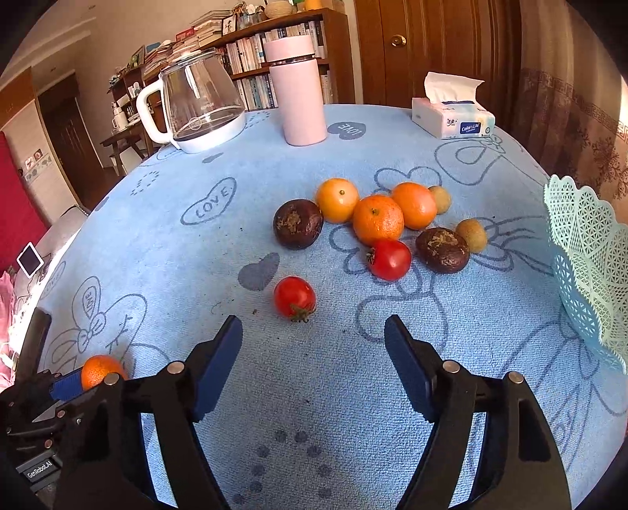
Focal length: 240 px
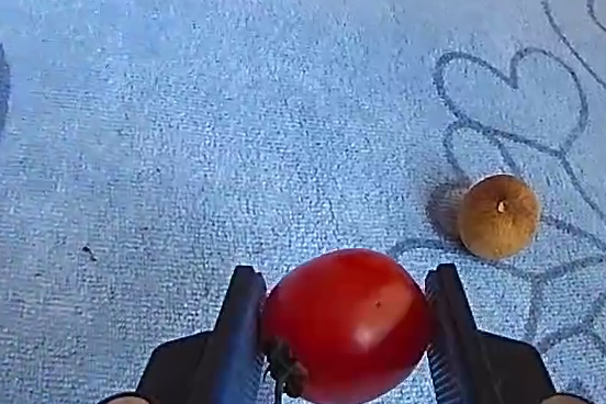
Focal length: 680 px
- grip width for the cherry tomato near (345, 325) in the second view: 2.9 centimeters
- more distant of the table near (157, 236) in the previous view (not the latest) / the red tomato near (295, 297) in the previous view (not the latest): the table
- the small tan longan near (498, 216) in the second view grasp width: 2.7 centimeters
